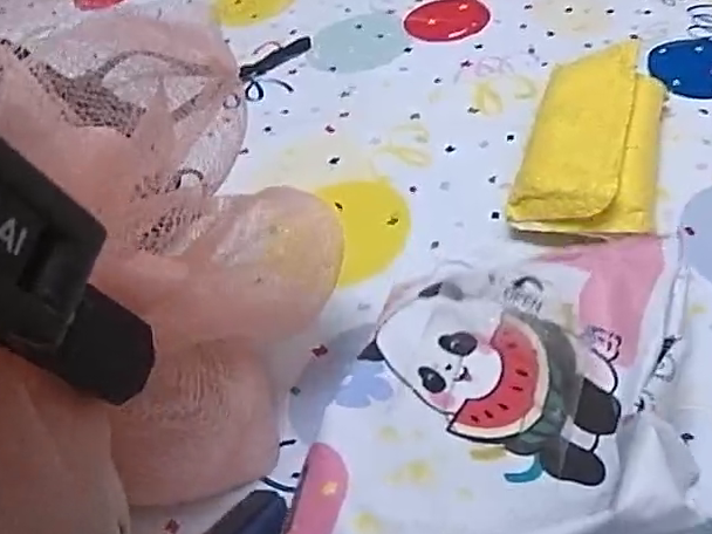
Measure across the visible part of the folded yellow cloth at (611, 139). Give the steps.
True size ≈ 3.9 cm
Edges: (530, 132), (658, 144)
Size in the image = √((658 - 530)² + (144 - 132)²) = 129 px
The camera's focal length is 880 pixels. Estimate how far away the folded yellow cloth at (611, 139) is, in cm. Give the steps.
Depth = focal length · true size / size in the image = 880 · 3.9 / 129 = 26.6 cm
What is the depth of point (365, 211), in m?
0.266
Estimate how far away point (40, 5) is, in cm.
39.6
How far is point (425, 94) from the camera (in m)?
0.311
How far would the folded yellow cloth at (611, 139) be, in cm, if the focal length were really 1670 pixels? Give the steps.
Depth = focal length · true size / size in the image = 1670 · 3.9 / 129 = 50.5 cm
